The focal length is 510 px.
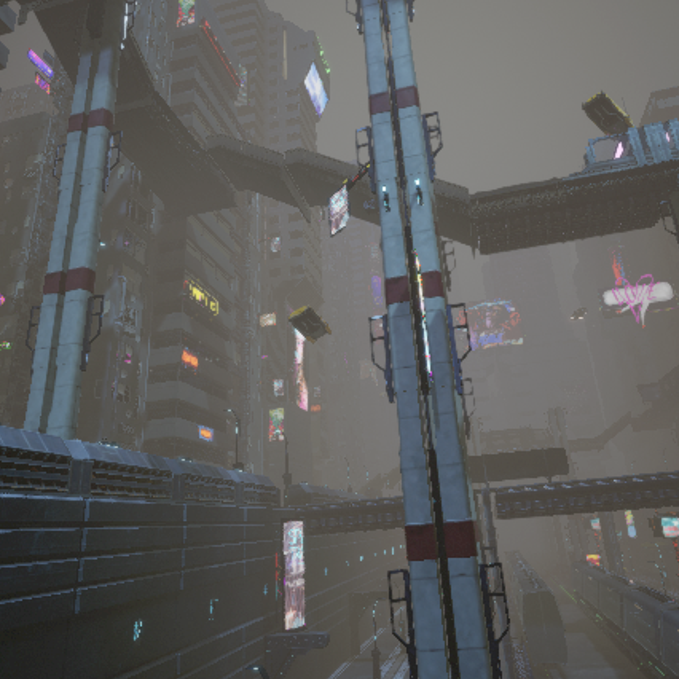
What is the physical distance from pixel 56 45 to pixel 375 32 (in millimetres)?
22456

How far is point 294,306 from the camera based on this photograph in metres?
76.9

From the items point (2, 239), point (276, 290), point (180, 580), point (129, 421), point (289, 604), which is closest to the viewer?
point (180, 580)

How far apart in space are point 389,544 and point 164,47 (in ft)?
207

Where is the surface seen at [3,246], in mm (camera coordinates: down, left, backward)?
(-7421, 26655, -43774)

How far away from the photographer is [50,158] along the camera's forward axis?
43681 millimetres

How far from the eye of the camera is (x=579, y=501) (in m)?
30.9

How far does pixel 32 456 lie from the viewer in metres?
16.9

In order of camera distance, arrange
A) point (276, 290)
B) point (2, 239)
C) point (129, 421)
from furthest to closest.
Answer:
1. point (276, 290)
2. point (2, 239)
3. point (129, 421)

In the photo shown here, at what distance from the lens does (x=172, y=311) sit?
4520cm

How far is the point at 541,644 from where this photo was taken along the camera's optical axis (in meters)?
35.2

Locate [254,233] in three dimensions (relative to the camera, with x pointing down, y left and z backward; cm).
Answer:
(-1422, 1111, -7052)

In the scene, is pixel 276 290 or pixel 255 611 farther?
pixel 276 290

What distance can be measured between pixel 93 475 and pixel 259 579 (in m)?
14.2

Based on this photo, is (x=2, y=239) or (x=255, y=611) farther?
(x=2, y=239)

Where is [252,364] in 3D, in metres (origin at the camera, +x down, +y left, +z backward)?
(3.10, 10.31, -63.67)

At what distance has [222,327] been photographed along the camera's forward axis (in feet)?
169

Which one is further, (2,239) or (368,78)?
(2,239)

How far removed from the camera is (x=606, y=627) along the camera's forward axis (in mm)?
39733

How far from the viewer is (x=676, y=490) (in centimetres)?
2953

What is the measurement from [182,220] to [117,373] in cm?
1700

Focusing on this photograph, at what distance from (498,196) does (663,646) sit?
2775cm

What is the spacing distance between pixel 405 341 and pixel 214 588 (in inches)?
635
